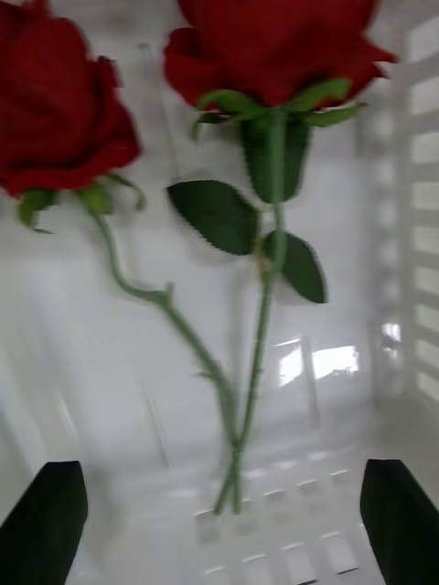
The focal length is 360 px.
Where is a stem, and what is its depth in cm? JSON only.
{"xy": [278, 116], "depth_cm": 17.4}
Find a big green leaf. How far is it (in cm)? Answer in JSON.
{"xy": [221, 216], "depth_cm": 19.8}
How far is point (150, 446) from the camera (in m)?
0.24
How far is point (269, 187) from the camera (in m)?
0.20
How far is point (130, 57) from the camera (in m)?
0.18
